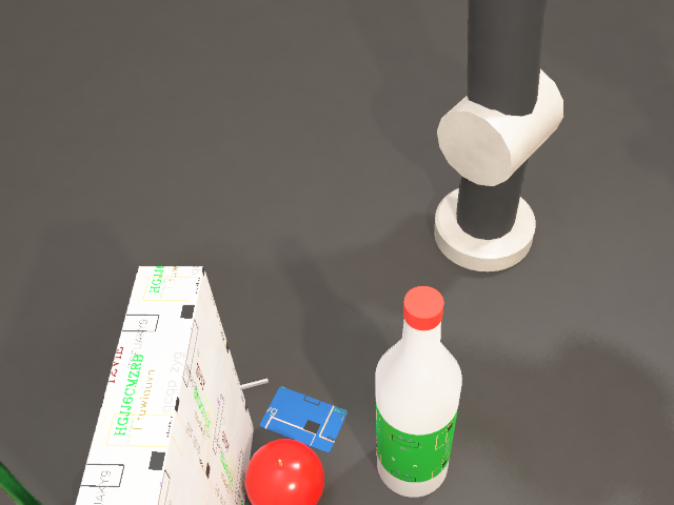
Farther one, the bottle seen at 416,400 or pixel 466,249? Answer: Pixel 466,249
what is distance of pixel 543,444 to the camera
A rough figure will do. Answer: Around 81 cm
The bottle seen at 416,400 from the card seen at 303,419, distance? A rough figure will do. Answer: Around 25 cm
how far pixel 543,444 from pixel 423,361
A rough figure will do. Answer: Around 28 cm
Hey, which is nearer the camera, the card seen at 303,419 or pixel 597,113? Answer: The card seen at 303,419
Give me the depth of pixel 214,129. A rough figure will do. Answer: Around 115 cm
